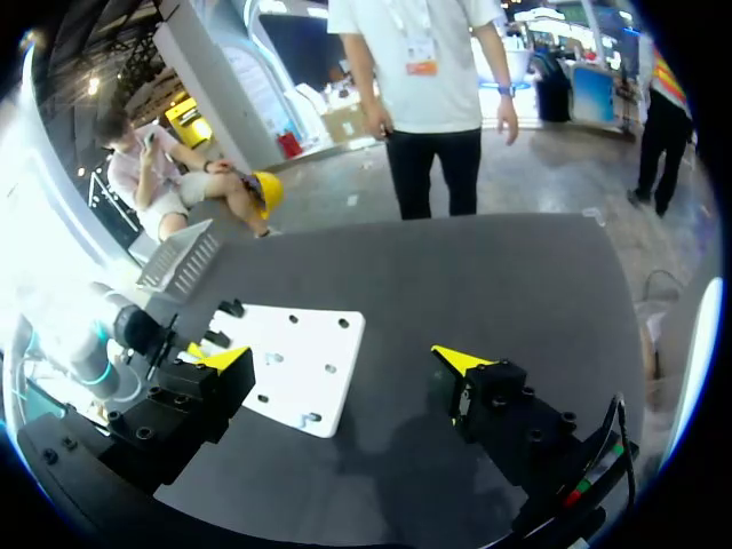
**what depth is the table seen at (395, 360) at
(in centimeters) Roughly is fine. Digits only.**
25

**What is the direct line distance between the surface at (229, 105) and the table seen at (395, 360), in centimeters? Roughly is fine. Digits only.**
323

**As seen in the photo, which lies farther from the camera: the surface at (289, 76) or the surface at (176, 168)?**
surface at (289, 76)

